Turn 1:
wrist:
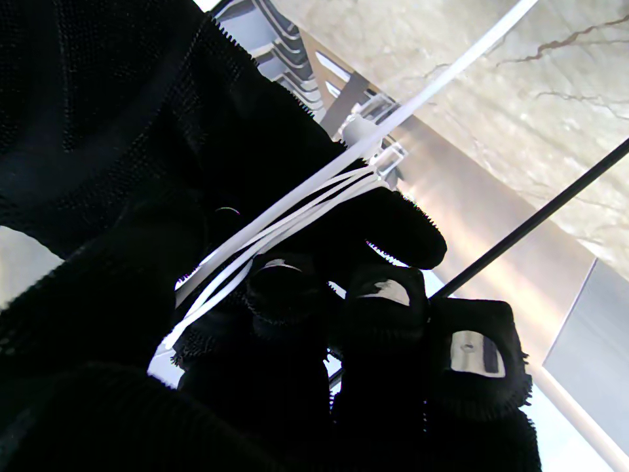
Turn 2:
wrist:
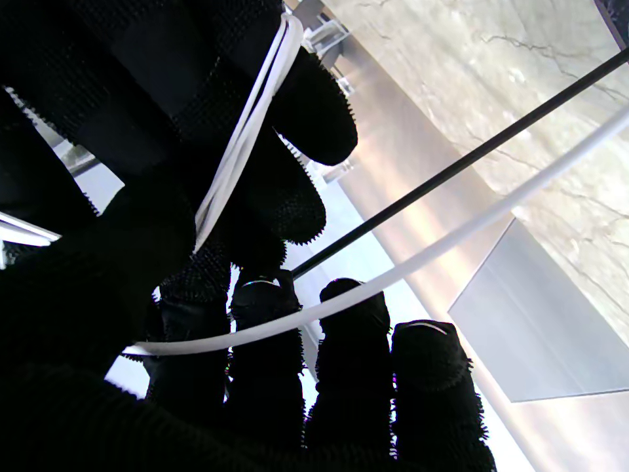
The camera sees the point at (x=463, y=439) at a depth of 0.091 m.
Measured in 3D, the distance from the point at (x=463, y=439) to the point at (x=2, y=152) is 0.125 m.
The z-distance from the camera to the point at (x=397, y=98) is 0.515 m.
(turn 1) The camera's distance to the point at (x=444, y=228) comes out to 0.509 m.
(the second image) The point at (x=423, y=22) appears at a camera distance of 0.354 m.
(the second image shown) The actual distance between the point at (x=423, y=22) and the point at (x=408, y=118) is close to 0.160 m.
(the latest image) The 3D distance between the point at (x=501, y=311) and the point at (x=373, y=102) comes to 0.322 m.
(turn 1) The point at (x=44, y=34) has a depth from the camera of 0.089 m.
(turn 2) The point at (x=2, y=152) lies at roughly 0.069 m from the camera.
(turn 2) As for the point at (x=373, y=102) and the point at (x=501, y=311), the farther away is the point at (x=373, y=102).
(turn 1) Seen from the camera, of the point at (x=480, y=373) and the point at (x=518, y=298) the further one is the point at (x=518, y=298).
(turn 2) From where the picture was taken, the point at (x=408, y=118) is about 0.507 m away.
